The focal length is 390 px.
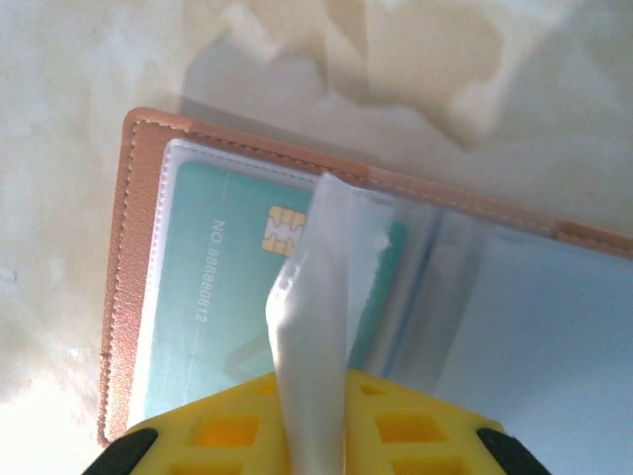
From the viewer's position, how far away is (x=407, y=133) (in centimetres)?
8.9

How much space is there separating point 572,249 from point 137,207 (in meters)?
0.105

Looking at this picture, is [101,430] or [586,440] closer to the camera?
[586,440]

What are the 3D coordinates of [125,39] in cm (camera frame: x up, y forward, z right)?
(5.0, 9.4, -4.7)

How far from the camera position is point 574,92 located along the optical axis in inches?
3.20

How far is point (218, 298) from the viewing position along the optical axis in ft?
0.316

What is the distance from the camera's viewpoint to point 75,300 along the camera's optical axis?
11.5cm

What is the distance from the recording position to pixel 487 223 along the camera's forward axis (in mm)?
87

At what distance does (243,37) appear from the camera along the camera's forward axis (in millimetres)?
90

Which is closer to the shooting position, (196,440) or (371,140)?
(196,440)

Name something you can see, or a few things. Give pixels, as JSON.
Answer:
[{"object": "clear sleeve", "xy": [309, 287]}]

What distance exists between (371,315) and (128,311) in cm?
7.1

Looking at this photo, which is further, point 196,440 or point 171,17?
point 171,17

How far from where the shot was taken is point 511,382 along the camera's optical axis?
86 mm

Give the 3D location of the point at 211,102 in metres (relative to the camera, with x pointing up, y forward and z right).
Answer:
(0.034, 0.095, -0.026)

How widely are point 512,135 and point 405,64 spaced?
0.028 m

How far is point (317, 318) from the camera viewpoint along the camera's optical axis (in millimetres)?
78

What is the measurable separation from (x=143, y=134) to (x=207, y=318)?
1.93 inches
